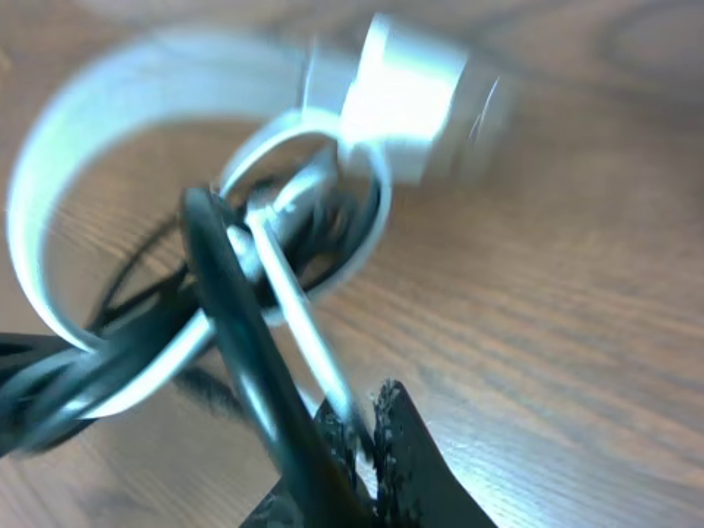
What distance is the surface at [701, 398] from the camera at? In m, please. Just the number. Answer: 0.239
Check whether the distance from the camera to the surface at [657, 379] exceeds 0.1 m. Answer: yes
What's the range from the camera to the surface at [382, 429]? In m, please. Just the number. Answer: 0.074
depth of the surface at [206, 34] relative to the surface at [189, 392], how much more
In m, please. Just the number. Answer: 0.087
Figure out whether the surface at [69, 68] or the surface at [703, 478] is nearer the camera. Answer: surface at [703, 478]
